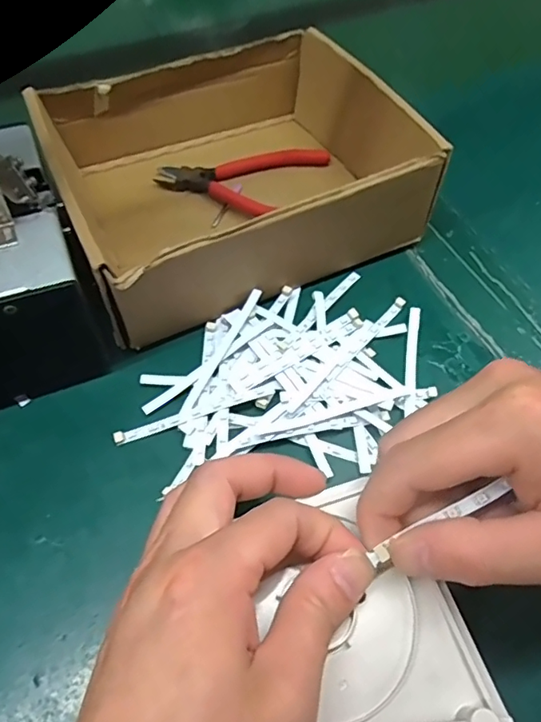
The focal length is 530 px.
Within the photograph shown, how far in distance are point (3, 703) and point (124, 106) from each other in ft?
1.17

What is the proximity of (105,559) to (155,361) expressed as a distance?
0.362 ft

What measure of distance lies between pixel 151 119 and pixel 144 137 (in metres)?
0.01

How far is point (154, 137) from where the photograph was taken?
1.322ft

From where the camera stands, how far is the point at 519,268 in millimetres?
360

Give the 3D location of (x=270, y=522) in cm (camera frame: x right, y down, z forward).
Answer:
(0.0, 5.7, 18.8)

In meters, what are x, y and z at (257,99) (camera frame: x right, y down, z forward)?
(-0.010, -0.205, 0.417)

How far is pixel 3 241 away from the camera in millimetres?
249

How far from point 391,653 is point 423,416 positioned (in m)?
0.09

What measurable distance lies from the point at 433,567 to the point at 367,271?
20.9cm

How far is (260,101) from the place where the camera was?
1.374ft

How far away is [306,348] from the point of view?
0.31 m

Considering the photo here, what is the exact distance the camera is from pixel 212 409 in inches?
11.30

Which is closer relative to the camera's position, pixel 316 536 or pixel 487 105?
pixel 316 536

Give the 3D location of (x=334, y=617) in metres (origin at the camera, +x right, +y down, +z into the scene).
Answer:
(0.022, 0.089, 0.183)

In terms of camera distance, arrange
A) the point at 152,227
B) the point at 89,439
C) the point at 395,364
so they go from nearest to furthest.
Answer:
the point at 89,439 → the point at 395,364 → the point at 152,227

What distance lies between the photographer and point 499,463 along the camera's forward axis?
0.587ft

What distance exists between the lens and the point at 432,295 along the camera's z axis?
34.2 cm

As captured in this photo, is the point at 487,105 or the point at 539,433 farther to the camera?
the point at 487,105

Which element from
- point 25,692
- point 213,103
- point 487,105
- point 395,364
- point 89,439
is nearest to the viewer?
point 25,692

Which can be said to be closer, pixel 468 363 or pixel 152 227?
pixel 468 363

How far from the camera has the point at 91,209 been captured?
363 millimetres

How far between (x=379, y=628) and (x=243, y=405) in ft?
0.43
